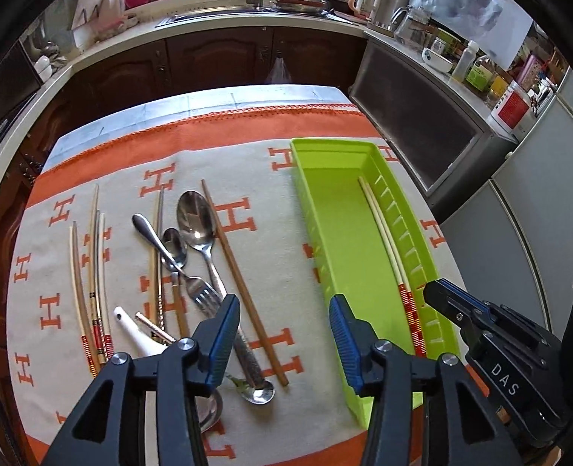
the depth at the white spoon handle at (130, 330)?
It's about 16.5 cm away.
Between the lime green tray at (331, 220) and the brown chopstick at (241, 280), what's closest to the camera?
The brown chopstick is nearer the lens.
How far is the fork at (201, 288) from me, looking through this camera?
Around 20.2 cm.
